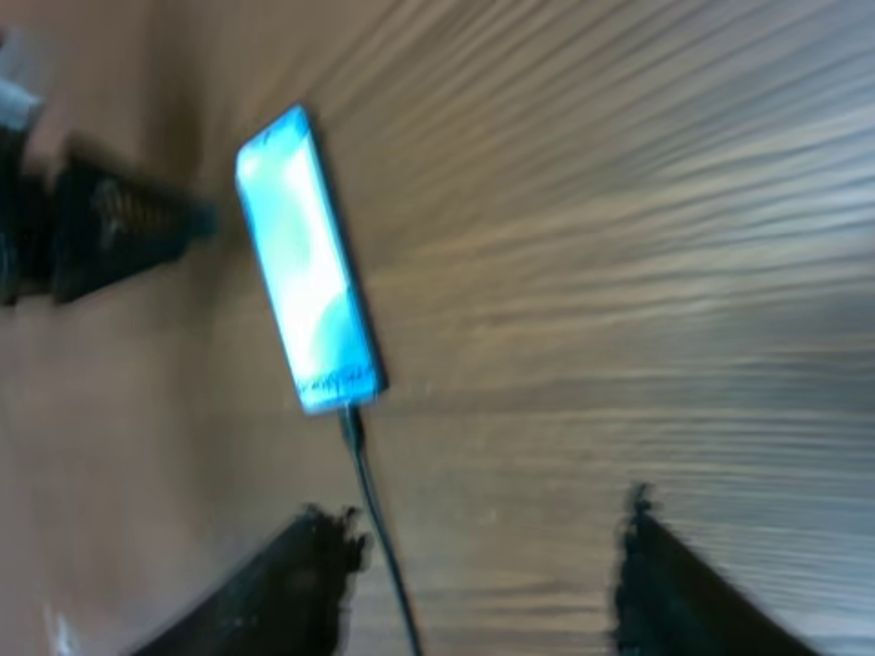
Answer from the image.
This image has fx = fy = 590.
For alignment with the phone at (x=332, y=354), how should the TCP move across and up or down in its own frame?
Left by 3.5 in / down by 3.1 in
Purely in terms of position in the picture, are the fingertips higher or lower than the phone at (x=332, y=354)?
Lower
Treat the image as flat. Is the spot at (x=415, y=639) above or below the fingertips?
Below
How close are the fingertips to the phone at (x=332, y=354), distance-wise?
Roughly 9.7 in
